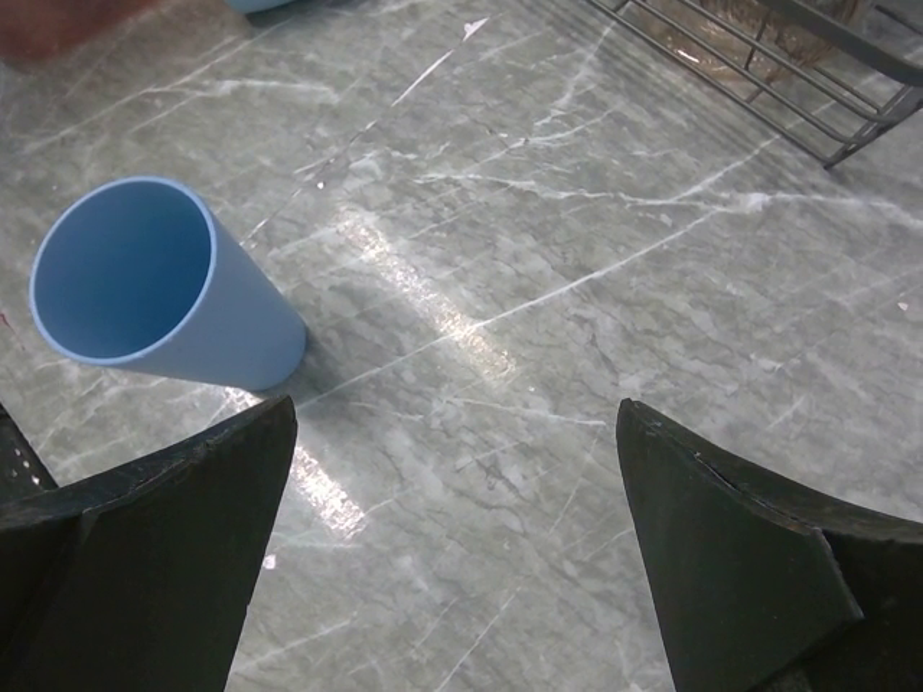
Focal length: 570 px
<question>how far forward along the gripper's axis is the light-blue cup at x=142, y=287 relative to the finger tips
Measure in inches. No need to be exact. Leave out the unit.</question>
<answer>5</answer>
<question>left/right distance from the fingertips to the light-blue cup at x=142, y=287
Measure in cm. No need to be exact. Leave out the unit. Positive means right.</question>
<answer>-17</answer>
